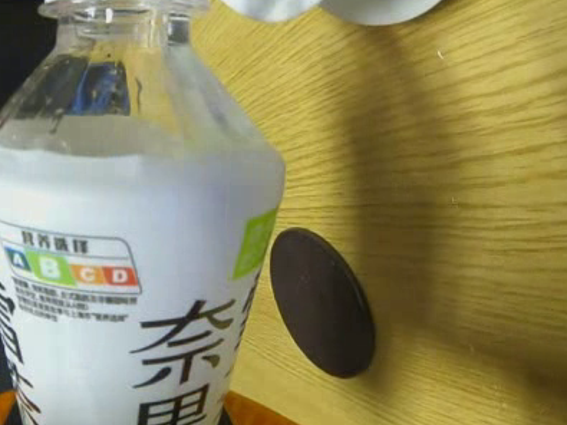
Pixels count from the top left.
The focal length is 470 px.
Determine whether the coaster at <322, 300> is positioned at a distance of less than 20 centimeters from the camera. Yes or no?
No.

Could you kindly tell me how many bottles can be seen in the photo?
There is one bottle.

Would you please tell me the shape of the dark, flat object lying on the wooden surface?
It is a round, flat disc that looks oval from this angle.

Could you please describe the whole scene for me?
A clear-topped plastic bottle with a white label bearing Chinese characters stands in the foreground over a wood-grain surface. A dark, flat disc lies on the surface beside it, and parts of white objects show at the top edge.

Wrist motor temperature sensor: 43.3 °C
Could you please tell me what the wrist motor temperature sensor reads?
The wrist motor temperature sensor reads 43.3 °C.

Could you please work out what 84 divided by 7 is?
It is 12.

